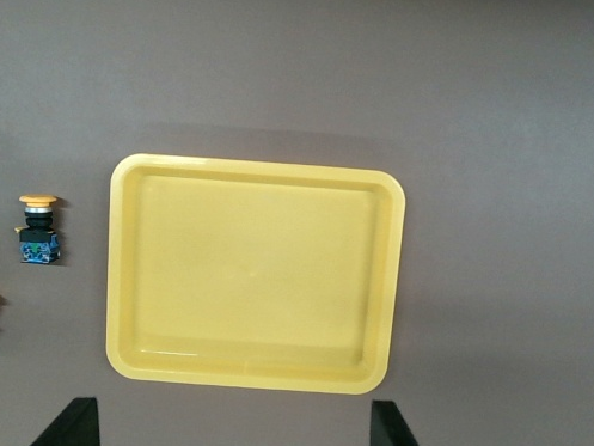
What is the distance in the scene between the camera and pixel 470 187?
1.843 ft

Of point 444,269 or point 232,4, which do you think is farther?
point 444,269

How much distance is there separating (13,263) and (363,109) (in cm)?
45.9

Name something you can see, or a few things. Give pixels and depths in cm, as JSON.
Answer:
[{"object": "yellow tray", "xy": [257, 273], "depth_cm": 55.7}]

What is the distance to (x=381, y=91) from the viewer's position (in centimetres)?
54.8

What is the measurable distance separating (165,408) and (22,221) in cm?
28.9

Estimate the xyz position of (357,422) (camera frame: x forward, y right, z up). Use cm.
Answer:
(57.7, 7.7, -25.2)

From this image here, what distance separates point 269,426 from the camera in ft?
1.874

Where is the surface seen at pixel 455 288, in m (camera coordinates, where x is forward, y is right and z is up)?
(0.570, 0.193, -0.080)

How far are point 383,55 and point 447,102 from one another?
93 millimetres

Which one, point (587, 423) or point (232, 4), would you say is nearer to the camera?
point (232, 4)

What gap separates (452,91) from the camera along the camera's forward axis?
55.2cm

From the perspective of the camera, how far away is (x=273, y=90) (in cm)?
54.1

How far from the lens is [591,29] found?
1.823 feet

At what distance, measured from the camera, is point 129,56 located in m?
0.529

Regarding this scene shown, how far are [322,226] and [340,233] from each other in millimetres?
23

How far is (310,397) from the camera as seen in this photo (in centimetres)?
57.1
